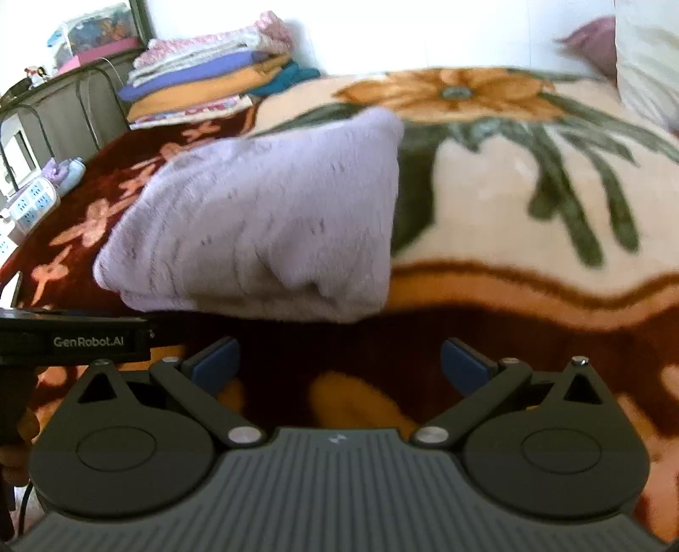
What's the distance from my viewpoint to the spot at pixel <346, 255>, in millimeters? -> About 161 millimeters from the camera.
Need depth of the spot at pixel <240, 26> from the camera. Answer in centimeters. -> Depth: 72.8 centimeters.
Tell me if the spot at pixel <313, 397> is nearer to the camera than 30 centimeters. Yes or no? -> Yes.
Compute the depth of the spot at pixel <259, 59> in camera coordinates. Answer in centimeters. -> I'd estimate 63.5 centimeters.
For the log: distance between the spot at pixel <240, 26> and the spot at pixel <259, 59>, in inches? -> About 10.7 inches, straight-line.
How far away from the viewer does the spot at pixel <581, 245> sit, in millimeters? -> Its depth is about 193 millimeters.
